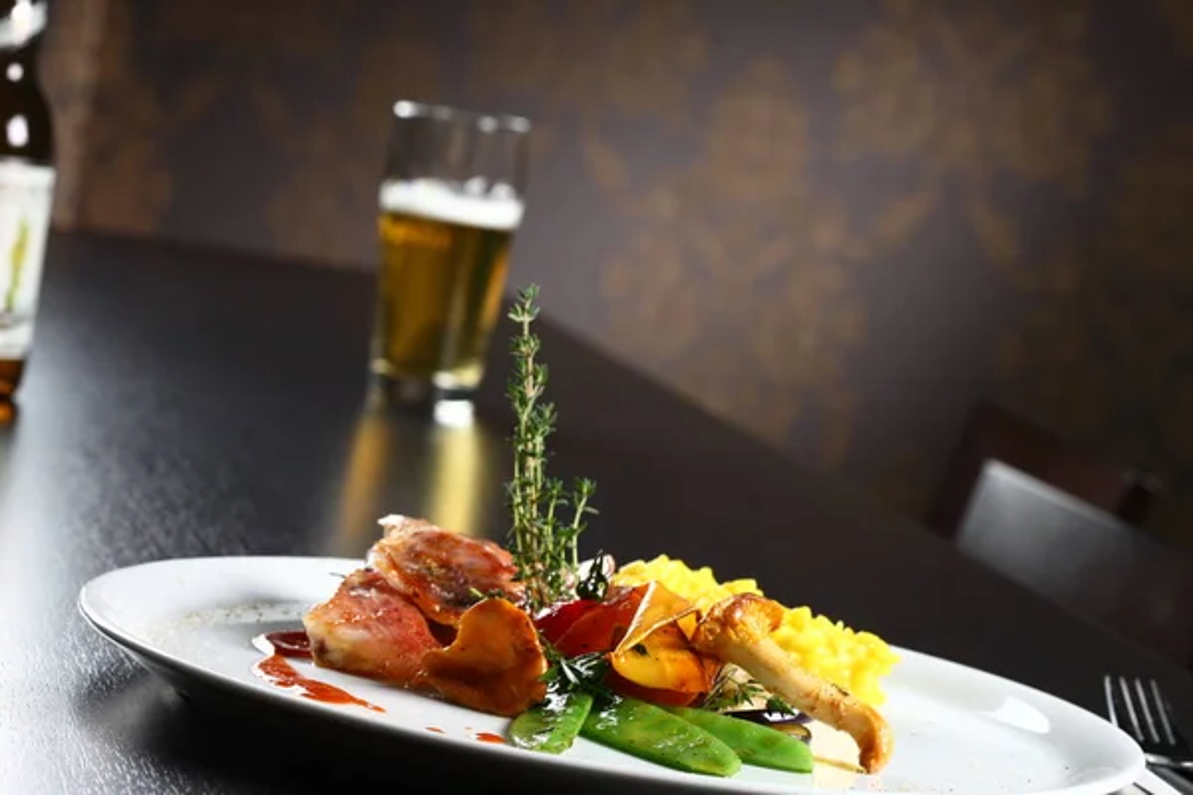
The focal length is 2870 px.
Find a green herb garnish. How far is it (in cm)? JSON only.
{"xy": [529, 476], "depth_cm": 84.4}
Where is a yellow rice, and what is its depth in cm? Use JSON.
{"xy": [792, 635], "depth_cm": 78.3}
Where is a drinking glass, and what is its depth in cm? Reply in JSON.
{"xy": [444, 245], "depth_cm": 145.5}
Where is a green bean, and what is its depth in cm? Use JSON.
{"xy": [659, 738], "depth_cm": 73.6}
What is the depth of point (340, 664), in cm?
77.3
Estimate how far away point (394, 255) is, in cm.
146.4
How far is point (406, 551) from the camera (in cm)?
81.1
